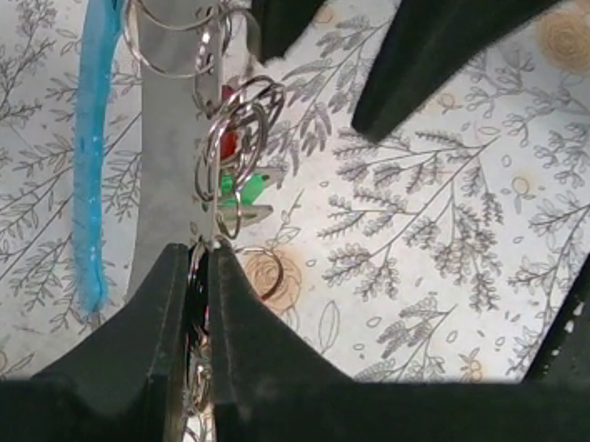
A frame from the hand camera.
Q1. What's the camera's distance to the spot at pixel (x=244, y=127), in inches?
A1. about 5.7 in

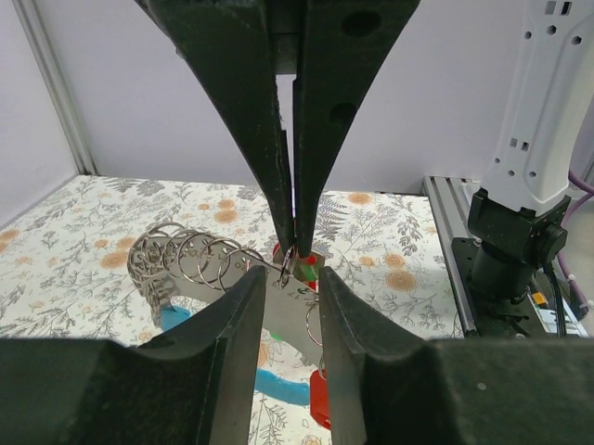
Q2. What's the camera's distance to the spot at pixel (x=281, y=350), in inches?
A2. about 15.4 in

